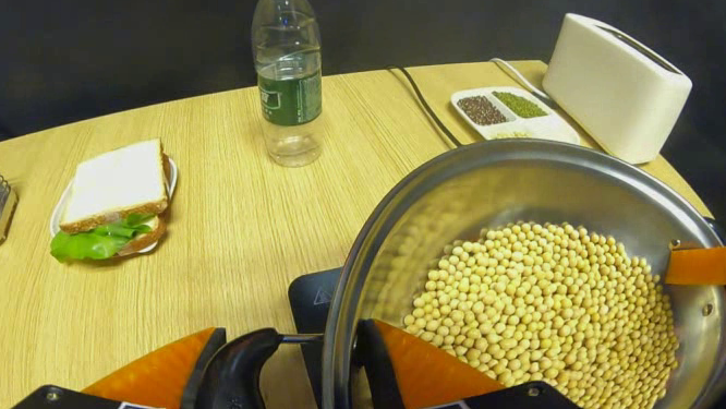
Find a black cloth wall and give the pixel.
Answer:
(113, 29)

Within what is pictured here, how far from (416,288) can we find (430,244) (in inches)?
1.15

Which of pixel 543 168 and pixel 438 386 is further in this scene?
pixel 543 168

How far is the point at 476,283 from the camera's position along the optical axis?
198mm

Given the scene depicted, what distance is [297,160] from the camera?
0.29 meters

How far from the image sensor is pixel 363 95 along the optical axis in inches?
15.48

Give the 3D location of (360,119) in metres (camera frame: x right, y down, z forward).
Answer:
(-0.001, -0.101, 0.356)

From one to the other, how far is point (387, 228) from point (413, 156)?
0.19m

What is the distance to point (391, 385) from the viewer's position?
0.10 m

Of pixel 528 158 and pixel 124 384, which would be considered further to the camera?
pixel 528 158

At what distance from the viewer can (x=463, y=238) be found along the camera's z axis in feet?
0.71

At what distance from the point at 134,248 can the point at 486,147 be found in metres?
0.25

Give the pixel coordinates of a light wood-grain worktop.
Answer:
(26, 313)

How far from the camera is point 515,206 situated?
0.22 m

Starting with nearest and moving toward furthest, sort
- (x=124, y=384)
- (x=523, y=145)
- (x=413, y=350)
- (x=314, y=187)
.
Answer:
1. (x=124, y=384)
2. (x=413, y=350)
3. (x=523, y=145)
4. (x=314, y=187)

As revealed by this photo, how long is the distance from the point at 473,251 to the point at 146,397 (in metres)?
0.19

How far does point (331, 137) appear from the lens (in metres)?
0.33

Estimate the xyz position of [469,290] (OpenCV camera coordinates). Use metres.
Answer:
(0.064, 0.058, 0.195)

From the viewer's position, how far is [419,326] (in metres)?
0.18
